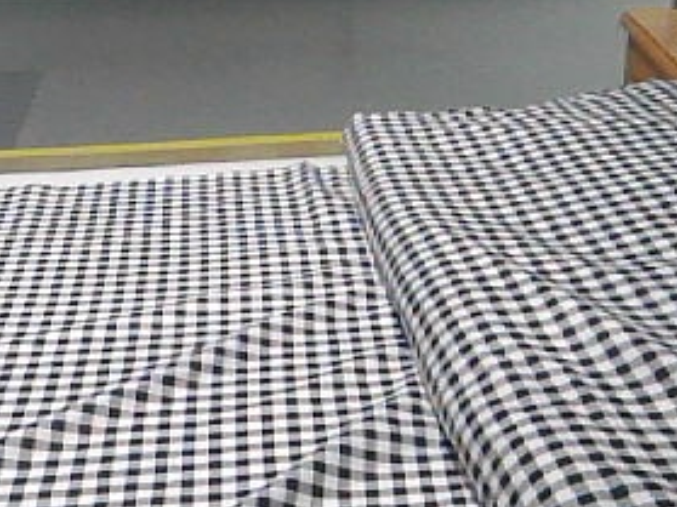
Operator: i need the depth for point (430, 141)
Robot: 133.6 centimetres
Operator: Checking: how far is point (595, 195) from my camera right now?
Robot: 115.8 centimetres
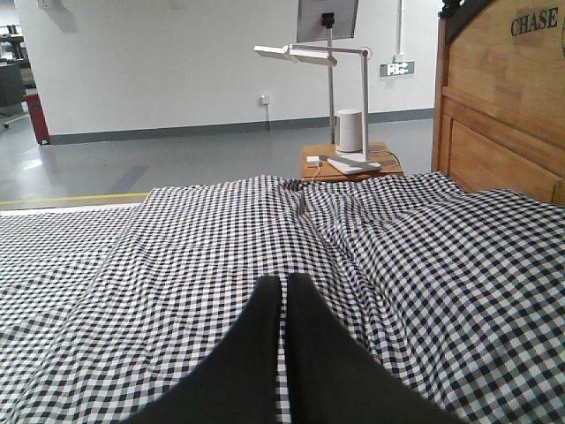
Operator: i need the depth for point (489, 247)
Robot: 71.3 centimetres
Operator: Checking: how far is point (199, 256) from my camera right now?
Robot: 96.9 centimetres
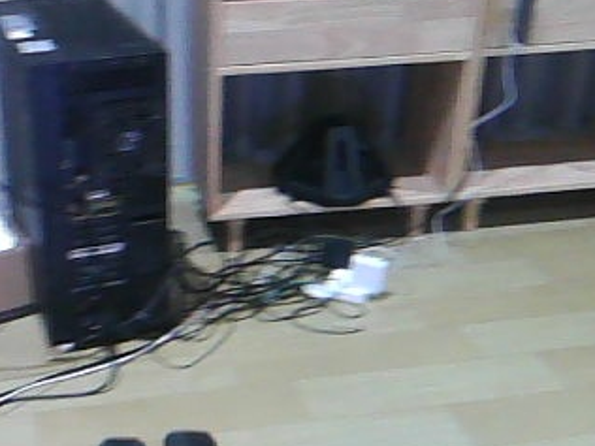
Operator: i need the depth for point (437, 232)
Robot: 233.3 centimetres
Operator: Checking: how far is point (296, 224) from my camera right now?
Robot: 226.4 centimetres
